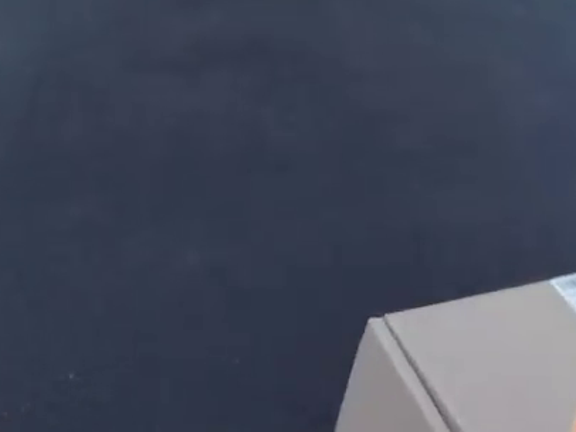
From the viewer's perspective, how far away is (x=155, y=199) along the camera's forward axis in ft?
1.63

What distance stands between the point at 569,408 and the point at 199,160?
1.048ft

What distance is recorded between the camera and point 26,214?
46.9 centimetres

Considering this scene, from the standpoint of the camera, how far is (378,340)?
12.41 inches

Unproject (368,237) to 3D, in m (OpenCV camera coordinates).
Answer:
(0.051, 0.013, 0.500)

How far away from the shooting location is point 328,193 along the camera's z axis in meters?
0.53

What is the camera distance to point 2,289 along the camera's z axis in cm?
41.8

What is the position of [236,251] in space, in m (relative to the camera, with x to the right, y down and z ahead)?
(-0.031, 0.021, 0.472)

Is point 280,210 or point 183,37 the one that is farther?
point 183,37

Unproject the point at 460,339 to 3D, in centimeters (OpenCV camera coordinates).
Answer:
(7.2, 5.1, 31.7)

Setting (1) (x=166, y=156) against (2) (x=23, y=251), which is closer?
(2) (x=23, y=251)

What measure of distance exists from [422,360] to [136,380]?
0.514ft

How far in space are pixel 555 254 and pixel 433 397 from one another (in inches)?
10.30

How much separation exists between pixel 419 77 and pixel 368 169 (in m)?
0.16

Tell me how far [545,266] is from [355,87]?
0.23m

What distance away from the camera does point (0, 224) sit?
0.46m

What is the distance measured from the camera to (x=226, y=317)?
0.43 meters

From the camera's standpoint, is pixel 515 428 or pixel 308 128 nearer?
pixel 515 428

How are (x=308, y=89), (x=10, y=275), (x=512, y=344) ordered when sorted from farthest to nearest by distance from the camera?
(x=308, y=89), (x=10, y=275), (x=512, y=344)

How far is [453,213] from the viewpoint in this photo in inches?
21.02

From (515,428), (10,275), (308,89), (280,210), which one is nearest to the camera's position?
(515,428)

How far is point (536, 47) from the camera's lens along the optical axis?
780 millimetres

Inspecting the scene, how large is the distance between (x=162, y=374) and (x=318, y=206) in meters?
0.17
